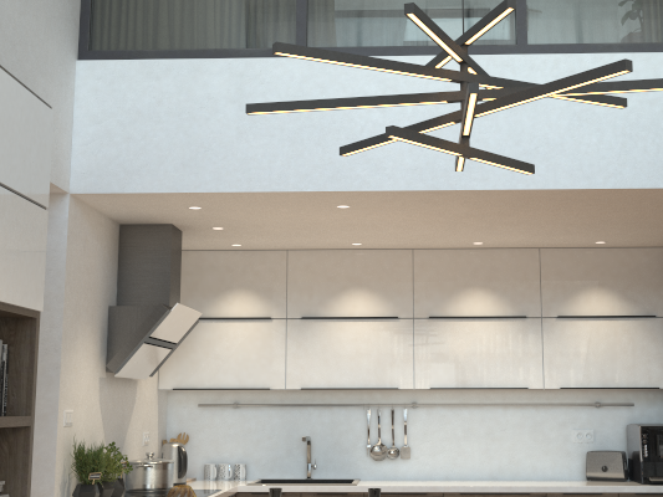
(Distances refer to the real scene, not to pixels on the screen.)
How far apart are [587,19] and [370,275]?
8.52 ft

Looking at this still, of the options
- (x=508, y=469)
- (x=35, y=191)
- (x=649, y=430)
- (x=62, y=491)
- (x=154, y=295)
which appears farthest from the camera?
(x=508, y=469)

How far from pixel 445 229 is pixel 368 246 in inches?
34.6

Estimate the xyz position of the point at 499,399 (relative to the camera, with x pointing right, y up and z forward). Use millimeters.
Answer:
(1163, -1043, 7654)

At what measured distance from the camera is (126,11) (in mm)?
5759

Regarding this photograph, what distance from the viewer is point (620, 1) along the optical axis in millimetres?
5570

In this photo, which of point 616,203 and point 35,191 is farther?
point 616,203

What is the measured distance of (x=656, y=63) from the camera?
5.46m

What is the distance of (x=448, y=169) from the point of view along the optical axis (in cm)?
547

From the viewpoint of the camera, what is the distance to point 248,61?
221 inches

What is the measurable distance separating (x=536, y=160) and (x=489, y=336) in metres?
2.21

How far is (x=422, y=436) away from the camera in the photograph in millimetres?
7659

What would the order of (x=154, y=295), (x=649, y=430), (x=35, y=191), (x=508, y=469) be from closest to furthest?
1. (x=35, y=191)
2. (x=154, y=295)
3. (x=649, y=430)
4. (x=508, y=469)

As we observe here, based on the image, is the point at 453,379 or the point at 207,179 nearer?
the point at 207,179

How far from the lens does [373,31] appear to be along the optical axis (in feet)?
18.5

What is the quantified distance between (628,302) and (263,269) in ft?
8.14

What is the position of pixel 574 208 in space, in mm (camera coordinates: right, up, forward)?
(1316, 219, 5938)

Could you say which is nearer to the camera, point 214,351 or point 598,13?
point 598,13

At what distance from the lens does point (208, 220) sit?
640 centimetres

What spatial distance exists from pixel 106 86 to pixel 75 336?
129cm

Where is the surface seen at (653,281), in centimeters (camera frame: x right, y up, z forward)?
(217, -22, 737)

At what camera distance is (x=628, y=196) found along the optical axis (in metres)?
5.61

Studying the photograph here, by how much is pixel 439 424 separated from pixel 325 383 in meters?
0.88
